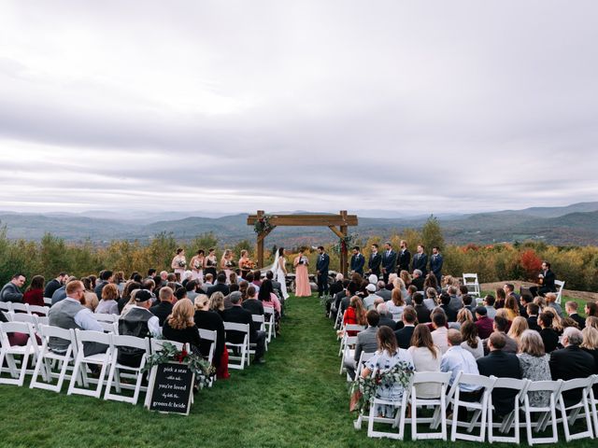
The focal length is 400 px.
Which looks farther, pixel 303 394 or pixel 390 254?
pixel 390 254

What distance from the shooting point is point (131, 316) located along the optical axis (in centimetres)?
600

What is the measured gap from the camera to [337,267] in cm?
2011

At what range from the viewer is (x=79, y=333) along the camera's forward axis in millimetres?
5602

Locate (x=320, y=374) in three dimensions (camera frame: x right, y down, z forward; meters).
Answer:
(0.39, 2.69, 7.21)

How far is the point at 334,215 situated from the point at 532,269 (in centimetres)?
1096

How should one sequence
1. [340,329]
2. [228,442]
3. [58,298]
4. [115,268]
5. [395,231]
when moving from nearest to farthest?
[228,442] < [58,298] < [340,329] < [115,268] < [395,231]

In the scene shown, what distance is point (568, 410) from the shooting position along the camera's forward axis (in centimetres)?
564

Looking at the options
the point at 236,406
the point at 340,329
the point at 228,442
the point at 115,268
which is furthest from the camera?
the point at 115,268

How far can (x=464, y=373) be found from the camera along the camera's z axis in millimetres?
4750

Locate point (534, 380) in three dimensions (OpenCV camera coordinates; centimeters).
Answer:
(300, 199, 515)

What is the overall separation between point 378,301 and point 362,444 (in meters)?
3.66

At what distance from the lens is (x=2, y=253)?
13.3m

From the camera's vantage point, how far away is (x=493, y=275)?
66.7ft

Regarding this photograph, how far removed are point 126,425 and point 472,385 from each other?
14.0 feet

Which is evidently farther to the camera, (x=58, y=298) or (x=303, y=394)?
(x=58, y=298)

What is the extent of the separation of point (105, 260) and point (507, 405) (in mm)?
17779

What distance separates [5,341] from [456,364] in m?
6.50

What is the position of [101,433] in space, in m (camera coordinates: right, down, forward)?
(-2.27, 2.41, 4.66)

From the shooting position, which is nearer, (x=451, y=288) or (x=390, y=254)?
(x=451, y=288)

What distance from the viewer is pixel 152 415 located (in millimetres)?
5137

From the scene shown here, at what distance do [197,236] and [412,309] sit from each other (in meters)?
16.7

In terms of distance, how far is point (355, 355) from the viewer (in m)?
6.05
